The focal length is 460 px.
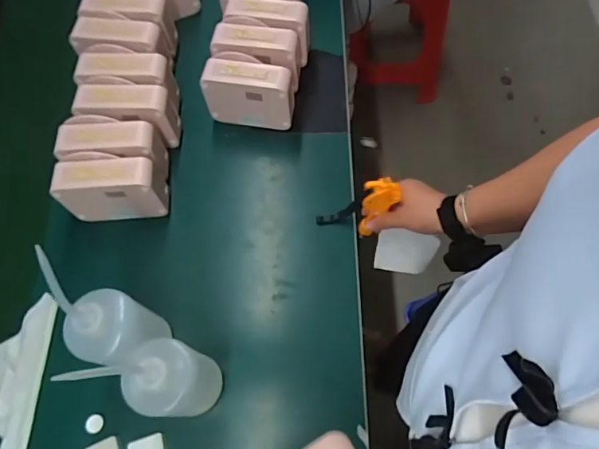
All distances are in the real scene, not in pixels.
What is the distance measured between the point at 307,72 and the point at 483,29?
1.10 m

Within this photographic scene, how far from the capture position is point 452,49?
154.4cm

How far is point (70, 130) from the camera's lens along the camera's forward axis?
2.048 feet

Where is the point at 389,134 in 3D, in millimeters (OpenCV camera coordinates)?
(338, -332, 1676)

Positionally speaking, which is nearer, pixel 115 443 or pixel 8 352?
pixel 115 443

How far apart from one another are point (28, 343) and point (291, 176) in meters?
0.41

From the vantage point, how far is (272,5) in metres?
0.70

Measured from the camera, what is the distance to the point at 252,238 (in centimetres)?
65.9

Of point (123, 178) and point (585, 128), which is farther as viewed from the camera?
point (123, 178)

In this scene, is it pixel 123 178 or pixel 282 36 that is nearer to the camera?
pixel 123 178

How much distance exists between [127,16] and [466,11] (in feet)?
4.16

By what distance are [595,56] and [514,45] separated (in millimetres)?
314

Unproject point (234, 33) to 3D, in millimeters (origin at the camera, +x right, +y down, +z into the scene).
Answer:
(-93, -278, 679)

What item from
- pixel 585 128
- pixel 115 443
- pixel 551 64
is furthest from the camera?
pixel 551 64

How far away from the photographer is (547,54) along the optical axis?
1610 mm

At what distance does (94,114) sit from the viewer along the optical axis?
639 mm

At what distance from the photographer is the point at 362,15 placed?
3.573 feet

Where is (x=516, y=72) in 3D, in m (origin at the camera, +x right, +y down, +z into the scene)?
(0.779, -0.543, 1.596)

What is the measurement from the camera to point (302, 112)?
0.74 meters

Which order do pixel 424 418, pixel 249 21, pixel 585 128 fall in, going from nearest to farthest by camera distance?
pixel 424 418 → pixel 585 128 → pixel 249 21

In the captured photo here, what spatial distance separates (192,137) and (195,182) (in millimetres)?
85

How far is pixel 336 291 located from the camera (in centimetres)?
63.5

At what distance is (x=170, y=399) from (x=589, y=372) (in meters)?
0.39
